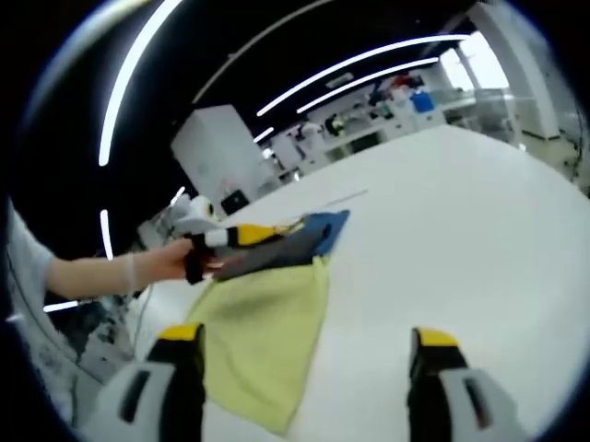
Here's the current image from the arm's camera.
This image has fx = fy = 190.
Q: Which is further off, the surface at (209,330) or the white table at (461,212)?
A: The surface at (209,330)
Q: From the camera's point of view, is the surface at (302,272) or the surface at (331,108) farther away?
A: The surface at (331,108)
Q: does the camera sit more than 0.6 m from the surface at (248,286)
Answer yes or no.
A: No
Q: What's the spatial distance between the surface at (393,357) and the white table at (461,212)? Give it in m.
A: 0.218 m
